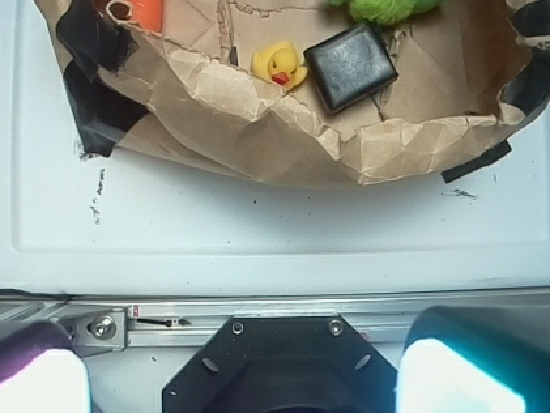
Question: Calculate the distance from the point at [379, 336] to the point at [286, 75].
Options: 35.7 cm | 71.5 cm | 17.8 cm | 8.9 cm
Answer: 17.8 cm

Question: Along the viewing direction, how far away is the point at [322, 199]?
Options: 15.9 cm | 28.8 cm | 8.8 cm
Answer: 28.8 cm

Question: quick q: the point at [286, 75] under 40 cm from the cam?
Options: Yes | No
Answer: Yes

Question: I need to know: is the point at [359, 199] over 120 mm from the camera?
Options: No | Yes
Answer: Yes

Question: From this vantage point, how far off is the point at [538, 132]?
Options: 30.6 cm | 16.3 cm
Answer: 30.6 cm

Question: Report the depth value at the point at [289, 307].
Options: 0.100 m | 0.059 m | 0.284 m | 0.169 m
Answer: 0.284 m

